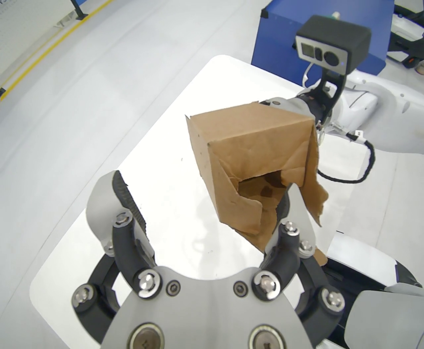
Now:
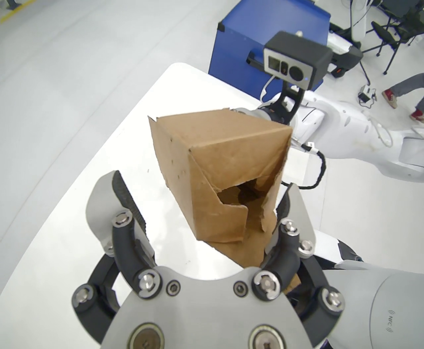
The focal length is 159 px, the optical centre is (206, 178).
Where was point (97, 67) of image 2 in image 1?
[152, 69]
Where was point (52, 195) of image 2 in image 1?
hidden
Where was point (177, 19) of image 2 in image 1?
[226, 15]
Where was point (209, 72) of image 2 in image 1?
[252, 63]
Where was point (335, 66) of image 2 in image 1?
[406, 55]
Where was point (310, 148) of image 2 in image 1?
[356, 137]
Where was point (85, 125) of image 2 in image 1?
[139, 121]
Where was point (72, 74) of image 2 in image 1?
[130, 76]
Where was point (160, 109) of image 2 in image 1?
[198, 102]
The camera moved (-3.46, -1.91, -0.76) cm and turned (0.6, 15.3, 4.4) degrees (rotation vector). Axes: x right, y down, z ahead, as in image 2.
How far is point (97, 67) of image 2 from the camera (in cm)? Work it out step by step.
Same point in image 1: (152, 69)
Lens distortion: too large to triangulate
Depth by eye: about 135.0 cm
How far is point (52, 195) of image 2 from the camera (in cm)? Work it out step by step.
Same point in image 1: hidden, so can't triangulate
Depth by eye: about 99.8 cm
